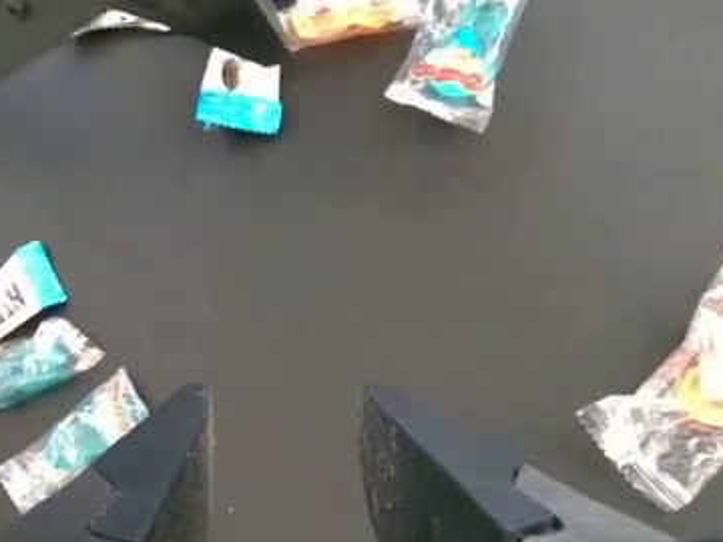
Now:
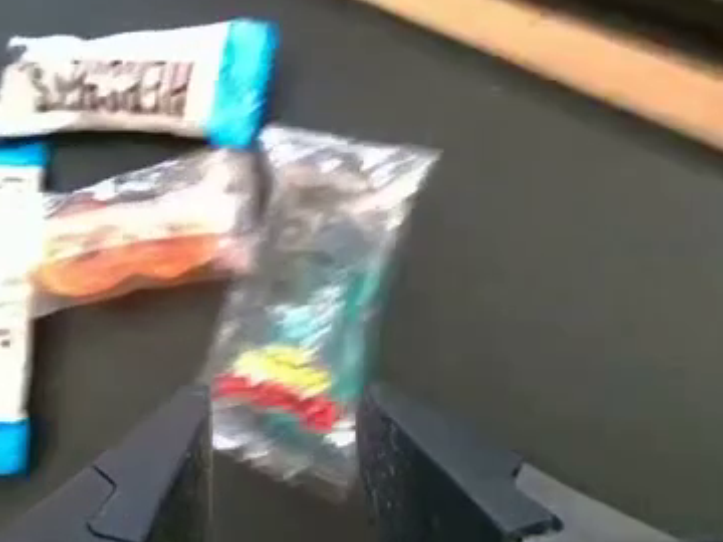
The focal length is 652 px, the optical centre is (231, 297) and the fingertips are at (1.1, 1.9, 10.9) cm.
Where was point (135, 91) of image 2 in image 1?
out of view
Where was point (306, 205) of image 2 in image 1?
out of view
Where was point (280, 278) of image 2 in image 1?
[453, 16]
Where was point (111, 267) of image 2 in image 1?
[338, 22]
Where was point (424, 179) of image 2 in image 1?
out of view
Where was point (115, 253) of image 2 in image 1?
[340, 13]
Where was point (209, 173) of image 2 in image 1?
out of view
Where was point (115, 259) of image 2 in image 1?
[341, 17]
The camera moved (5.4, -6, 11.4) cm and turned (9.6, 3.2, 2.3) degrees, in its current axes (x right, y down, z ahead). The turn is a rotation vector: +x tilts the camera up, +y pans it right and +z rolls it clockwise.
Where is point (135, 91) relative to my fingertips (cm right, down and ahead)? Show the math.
In image 1: out of view, so can't triangulate
Depth ≈ 16.9 cm
Right of the camera = (x − centre x) × depth ÷ focal length = (135 − 231) × 16.9 ÷ 652 = -2.5 cm
Down from the camera = (y − centre y) × depth ÷ focal length = (91 − 297) × 16.9 ÷ 652 = -5.3 cm
From the fingertips = (right, down, depth) − fingertips = (-2.5, -5.3, 16.9) − (1.1, 1.9, 10.9) = (-3.6, -7.2, 6.0) cm
Between the fingers? no
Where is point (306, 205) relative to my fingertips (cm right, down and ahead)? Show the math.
In image 1: out of view, so can't triangulate
Depth ≈ 14.4 cm
Right of the camera = (x − centre x) × depth ÷ focal length = (306 − 231) × 14.4 ÷ 652 = 1.7 cm
Down from the camera = (y − centre y) × depth ÷ focal length = (205 − 297) × 14.4 ÷ 652 = -2.0 cm
From the fingertips = (right, down, depth) − fingertips = (1.7, -2.0, 14.4) − (1.1, 1.9, 10.9) = (0.6, -3.9, 3.5) cm
Between the fingers? no
